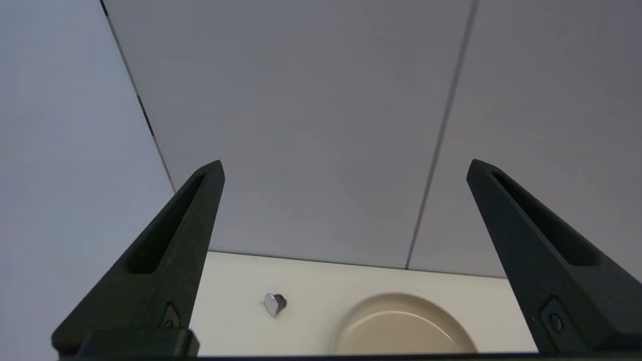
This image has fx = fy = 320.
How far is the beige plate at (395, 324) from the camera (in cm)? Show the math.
Actual size ≈ 18.0 cm
Edges: (341, 323), (459, 323)
Size in the image = 459 − 341 = 118 px
Depth = focal length × actual size ÷ size in the image = 320 × 18.0 ÷ 118 = 48.8 cm
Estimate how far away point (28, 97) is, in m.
0.347
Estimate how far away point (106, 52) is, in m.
0.426
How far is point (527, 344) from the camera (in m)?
0.498
